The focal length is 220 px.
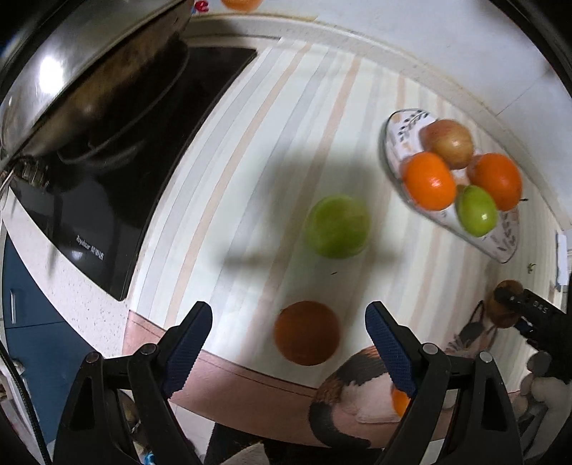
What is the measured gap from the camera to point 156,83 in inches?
6.30

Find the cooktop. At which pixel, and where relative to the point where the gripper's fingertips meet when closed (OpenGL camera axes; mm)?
(107, 200), offset (-228, 88, -74)

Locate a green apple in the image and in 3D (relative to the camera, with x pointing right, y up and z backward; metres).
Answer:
(337, 226), at (0.036, 0.012, -0.156)

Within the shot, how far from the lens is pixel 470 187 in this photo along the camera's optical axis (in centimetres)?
18.8

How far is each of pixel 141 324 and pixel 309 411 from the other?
20.7 centimetres

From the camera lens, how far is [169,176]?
21.5 centimetres

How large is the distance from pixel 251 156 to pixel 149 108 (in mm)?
135

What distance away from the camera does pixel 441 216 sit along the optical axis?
21.0cm

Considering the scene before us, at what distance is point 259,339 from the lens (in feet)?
0.644

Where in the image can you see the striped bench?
(250,150)

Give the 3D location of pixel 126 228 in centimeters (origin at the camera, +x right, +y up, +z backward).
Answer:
(-18.4, 1.7, -20.2)

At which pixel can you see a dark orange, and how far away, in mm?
(307, 332), 155 mm

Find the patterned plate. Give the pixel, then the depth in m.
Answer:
(400, 123), 0.218 m

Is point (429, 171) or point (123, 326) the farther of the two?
point (123, 326)

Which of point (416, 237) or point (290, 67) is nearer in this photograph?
point (416, 237)

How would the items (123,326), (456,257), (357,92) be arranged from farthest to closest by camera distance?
(357,92) > (456,257) > (123,326)

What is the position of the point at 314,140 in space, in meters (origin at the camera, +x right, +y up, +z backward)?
(0.030, 0.116, -0.229)

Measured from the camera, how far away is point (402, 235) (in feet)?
0.712

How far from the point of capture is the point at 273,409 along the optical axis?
0.185 metres

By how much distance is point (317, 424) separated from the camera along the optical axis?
18.2 centimetres

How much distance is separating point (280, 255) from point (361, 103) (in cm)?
22.9

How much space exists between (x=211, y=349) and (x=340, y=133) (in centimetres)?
27.6
